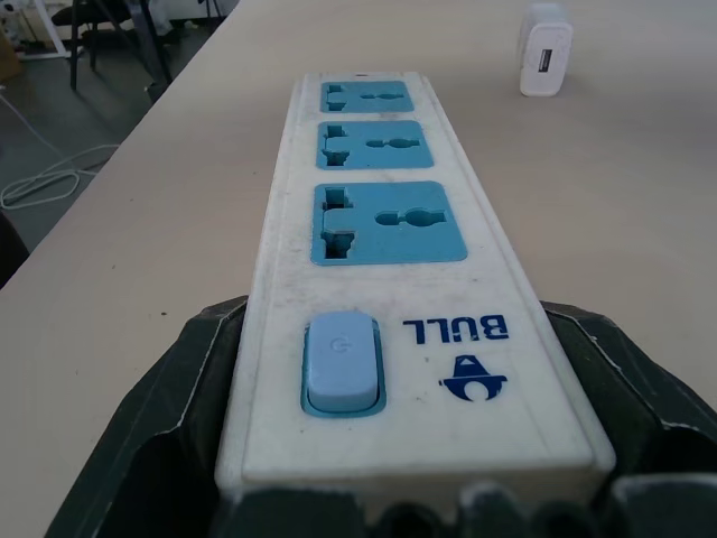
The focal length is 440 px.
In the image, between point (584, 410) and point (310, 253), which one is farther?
point (310, 253)

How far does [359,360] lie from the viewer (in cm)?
6.7

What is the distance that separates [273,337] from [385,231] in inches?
1.47

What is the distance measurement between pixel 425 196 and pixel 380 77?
0.09 metres

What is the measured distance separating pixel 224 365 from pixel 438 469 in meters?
0.04

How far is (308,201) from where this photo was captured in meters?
0.11

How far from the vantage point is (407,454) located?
6.1 centimetres

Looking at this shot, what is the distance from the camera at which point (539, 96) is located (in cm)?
26.9

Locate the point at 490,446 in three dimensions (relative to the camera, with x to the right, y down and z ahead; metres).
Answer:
(0.019, 0.025, 0.061)

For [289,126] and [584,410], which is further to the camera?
[289,126]

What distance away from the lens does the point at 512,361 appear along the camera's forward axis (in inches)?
2.77

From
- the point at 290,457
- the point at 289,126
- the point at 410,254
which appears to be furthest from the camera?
the point at 289,126

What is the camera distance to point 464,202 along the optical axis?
109mm

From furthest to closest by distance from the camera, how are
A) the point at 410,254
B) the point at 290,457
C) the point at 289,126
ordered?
the point at 289,126 > the point at 410,254 > the point at 290,457

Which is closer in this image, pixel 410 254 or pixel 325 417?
pixel 325 417

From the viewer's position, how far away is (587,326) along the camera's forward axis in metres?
0.08

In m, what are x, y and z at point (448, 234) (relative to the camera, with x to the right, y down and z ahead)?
(0.021, -0.007, 0.097)

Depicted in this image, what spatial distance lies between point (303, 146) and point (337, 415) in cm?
9.1

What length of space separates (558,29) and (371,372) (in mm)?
245

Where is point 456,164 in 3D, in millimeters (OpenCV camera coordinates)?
(29, -29, 125)

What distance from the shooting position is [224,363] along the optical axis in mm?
73

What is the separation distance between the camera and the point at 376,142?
135 mm
